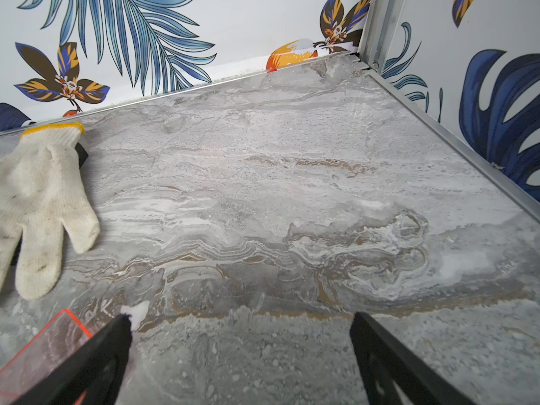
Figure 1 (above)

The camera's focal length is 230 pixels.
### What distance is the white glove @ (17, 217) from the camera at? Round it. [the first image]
about 18 cm

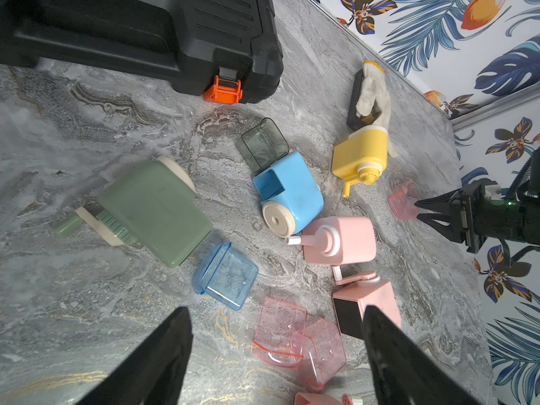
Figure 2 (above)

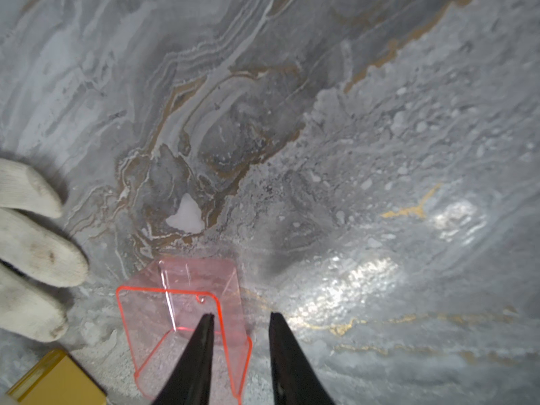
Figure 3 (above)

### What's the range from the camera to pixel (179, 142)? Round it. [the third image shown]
about 10 cm

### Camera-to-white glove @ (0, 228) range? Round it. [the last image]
about 12 cm

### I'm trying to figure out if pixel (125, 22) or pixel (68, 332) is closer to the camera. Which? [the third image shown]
pixel (125, 22)

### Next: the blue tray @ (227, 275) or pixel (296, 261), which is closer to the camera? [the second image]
the blue tray @ (227, 275)

